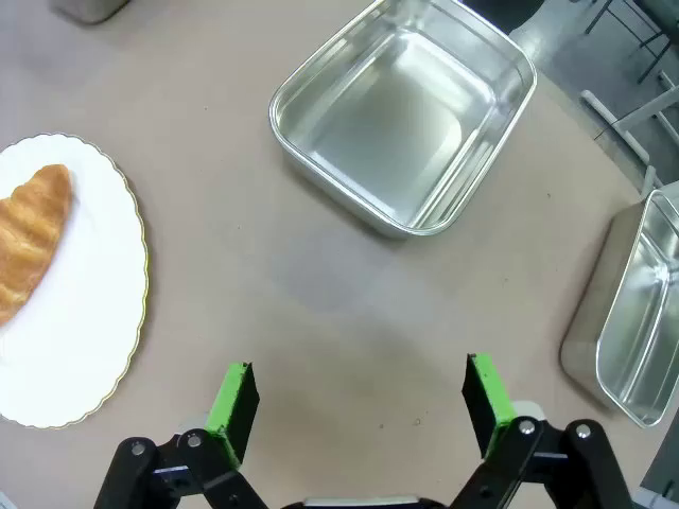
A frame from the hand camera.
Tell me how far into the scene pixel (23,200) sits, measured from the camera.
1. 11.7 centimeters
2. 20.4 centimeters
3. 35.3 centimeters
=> 2
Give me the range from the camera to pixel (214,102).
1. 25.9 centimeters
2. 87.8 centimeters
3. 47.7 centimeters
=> 1
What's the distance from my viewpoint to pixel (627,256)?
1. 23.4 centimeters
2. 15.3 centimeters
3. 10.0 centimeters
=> 1
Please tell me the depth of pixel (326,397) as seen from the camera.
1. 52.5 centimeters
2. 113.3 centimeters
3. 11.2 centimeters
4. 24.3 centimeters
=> 4
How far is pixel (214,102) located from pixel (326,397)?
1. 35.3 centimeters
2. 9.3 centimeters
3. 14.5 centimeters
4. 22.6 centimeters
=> 4
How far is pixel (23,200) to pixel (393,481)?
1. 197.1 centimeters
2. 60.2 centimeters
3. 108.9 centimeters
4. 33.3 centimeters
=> 4
